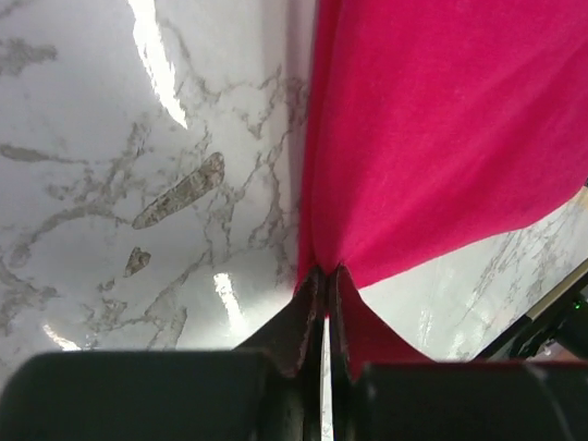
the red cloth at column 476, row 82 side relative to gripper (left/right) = right
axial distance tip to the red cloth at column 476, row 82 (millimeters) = 50
